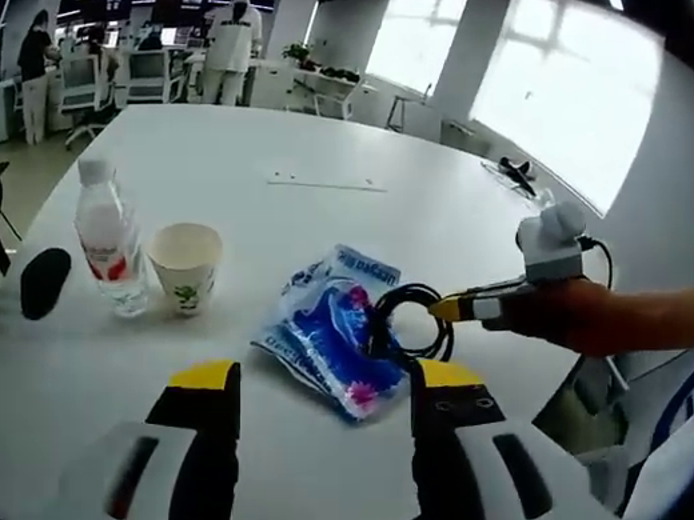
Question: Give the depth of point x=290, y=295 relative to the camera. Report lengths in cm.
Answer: Maybe 31.8 cm.

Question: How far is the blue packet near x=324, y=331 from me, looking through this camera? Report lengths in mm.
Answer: Its depth is about 278 mm.

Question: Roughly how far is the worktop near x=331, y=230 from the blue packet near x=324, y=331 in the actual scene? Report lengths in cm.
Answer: Straight line: 21.9 cm.

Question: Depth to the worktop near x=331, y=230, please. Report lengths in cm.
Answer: 46.0 cm or so.

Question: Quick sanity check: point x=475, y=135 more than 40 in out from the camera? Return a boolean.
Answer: true

